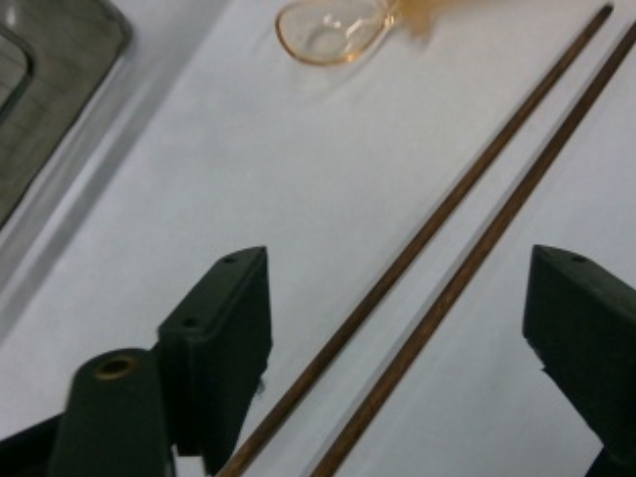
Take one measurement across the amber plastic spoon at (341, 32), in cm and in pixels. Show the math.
Actual size: about 4.2 cm
Edge pixels: (278, 32), (380, 32)
Size in pixels = 380 - 278 = 102 px
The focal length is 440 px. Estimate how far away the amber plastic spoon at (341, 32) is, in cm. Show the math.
Distance from the camera = focal length * actual size / size in pixels = 440 * 4.2 / 102 = 18.1 cm
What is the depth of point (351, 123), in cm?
17.7
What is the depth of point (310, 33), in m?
0.18
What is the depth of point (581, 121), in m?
0.17
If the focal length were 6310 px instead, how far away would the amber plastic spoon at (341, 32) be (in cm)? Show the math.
Distance from the camera = focal length * actual size / size in pixels = 6310 * 4.2 / 102 = 259.8 cm
